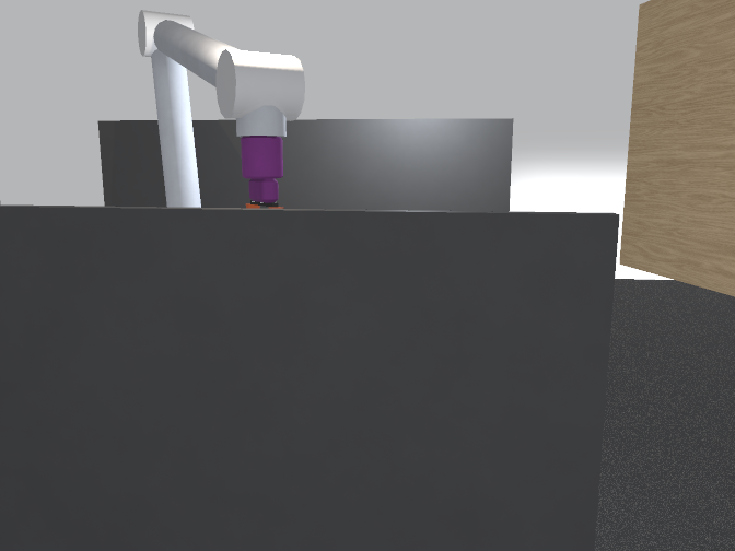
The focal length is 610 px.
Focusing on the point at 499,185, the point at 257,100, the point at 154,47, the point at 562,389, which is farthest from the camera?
the point at 499,185

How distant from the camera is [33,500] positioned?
652 millimetres

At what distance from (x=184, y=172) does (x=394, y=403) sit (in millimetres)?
905

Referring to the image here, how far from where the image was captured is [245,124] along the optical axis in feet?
2.801

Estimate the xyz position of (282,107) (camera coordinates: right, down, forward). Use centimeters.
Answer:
(-12.0, -23.8, 86.1)

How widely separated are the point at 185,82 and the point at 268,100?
1.884 feet

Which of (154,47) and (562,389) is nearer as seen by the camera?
(562,389)

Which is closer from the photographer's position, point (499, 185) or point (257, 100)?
point (257, 100)

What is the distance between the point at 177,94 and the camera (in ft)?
4.285

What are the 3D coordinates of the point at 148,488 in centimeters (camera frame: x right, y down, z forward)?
(-22.6, 22.0, 63.0)

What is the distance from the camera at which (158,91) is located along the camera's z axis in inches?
51.47

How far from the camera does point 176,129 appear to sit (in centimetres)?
130.0

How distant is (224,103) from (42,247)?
360 millimetres

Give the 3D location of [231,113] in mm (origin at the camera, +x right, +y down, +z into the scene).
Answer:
(-188, -224, 840)

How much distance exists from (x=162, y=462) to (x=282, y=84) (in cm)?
51.5

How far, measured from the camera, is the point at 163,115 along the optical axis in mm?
1302

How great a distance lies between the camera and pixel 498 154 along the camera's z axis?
1521mm

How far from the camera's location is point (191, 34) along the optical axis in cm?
110.8

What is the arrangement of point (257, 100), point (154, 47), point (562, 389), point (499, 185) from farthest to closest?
point (499, 185) > point (154, 47) > point (257, 100) > point (562, 389)

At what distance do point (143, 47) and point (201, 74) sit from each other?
0.386m

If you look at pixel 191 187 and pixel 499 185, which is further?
pixel 499 185

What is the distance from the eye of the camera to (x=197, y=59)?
1.015 meters

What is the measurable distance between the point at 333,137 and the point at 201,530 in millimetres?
1132
